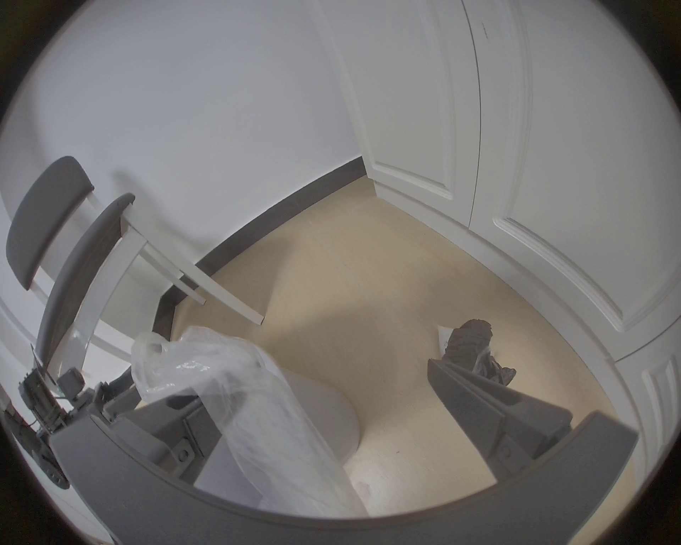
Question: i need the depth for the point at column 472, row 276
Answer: 36.7 cm.

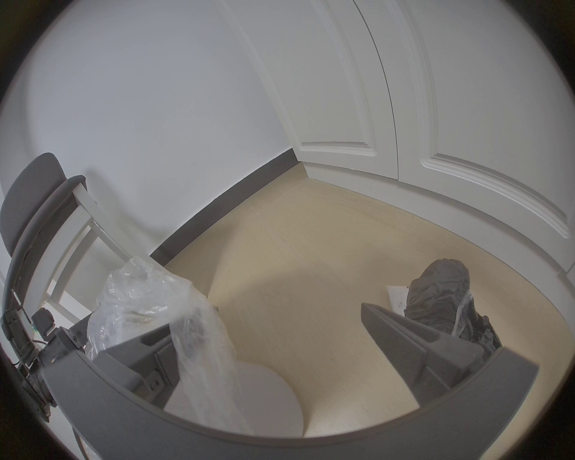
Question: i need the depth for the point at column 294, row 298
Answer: 29.9 cm.

